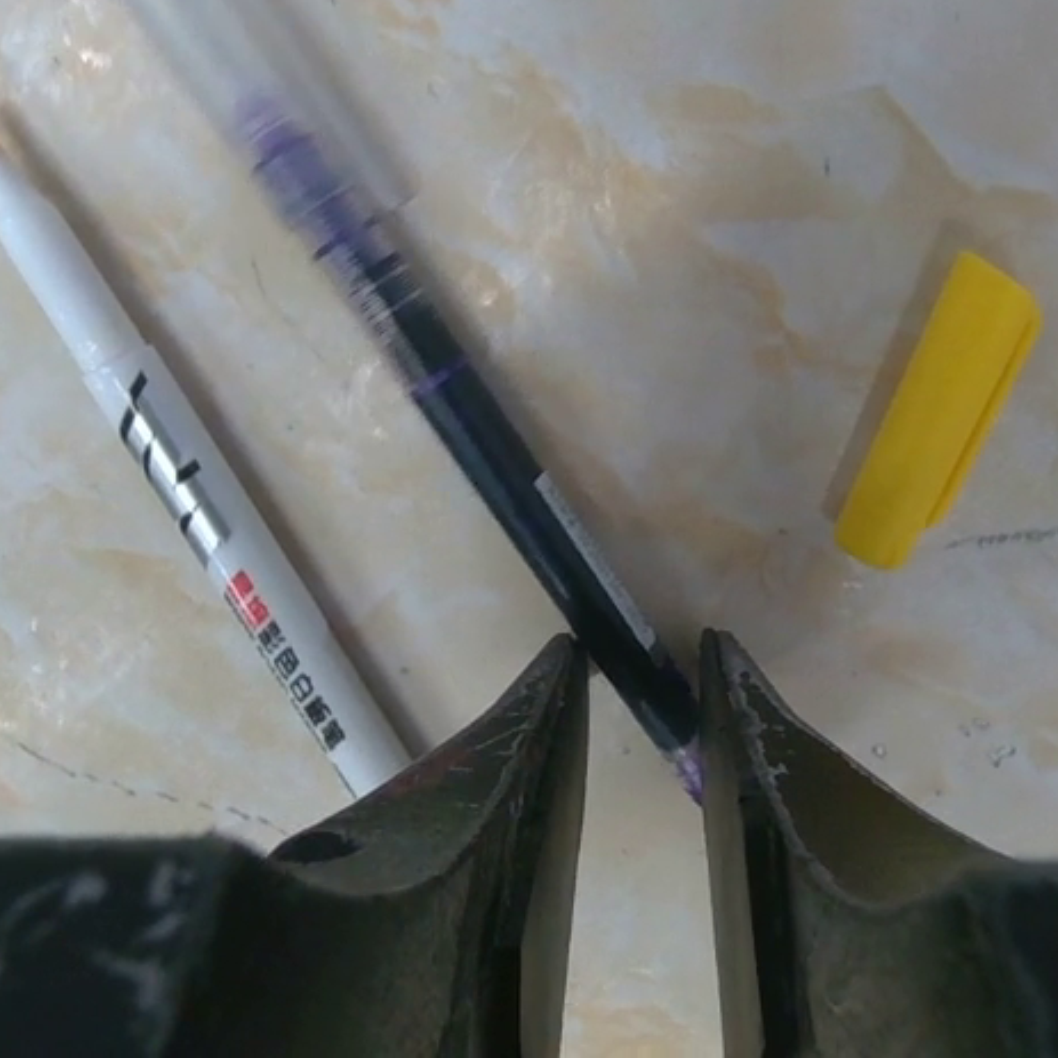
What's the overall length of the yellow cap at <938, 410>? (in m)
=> about 0.041 m
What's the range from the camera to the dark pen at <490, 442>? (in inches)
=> about 5.3 in
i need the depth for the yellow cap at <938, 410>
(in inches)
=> about 5.0 in
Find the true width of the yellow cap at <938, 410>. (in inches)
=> about 0.5 in
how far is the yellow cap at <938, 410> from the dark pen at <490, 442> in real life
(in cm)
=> about 6.0 cm
